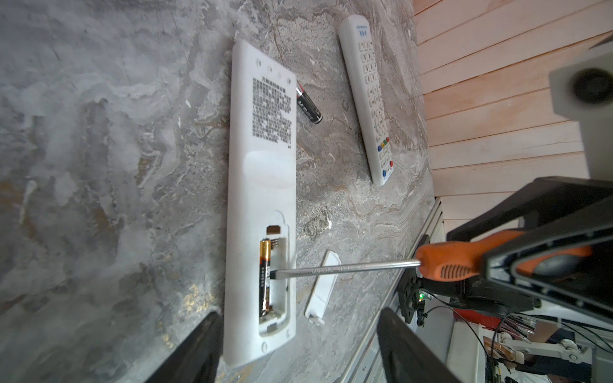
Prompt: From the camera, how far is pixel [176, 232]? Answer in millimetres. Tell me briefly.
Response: Approximately 111 mm.

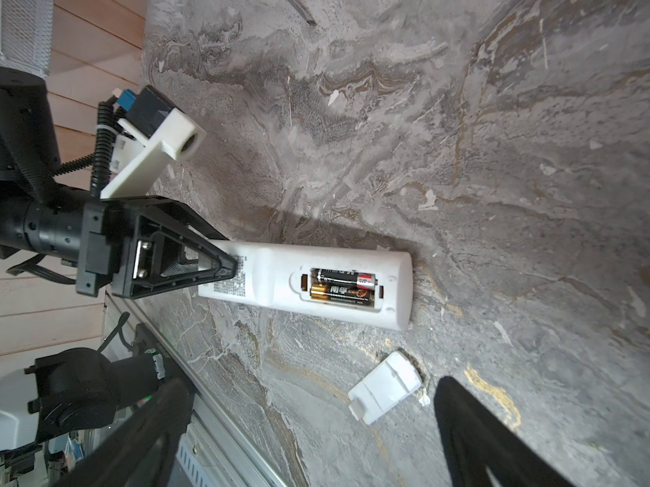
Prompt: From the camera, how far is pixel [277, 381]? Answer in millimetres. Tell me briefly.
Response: Approximately 269 mm.

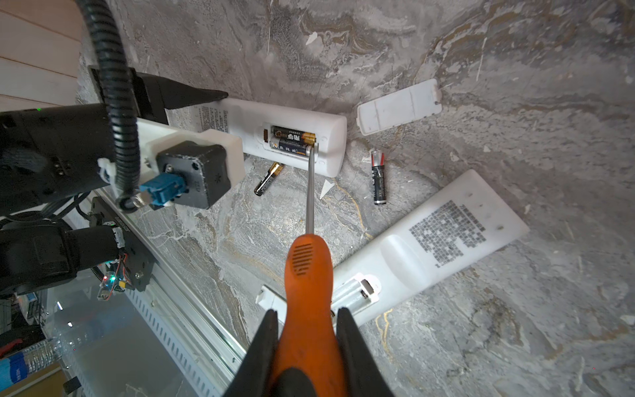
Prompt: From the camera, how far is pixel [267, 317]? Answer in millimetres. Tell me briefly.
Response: Approximately 86 mm.

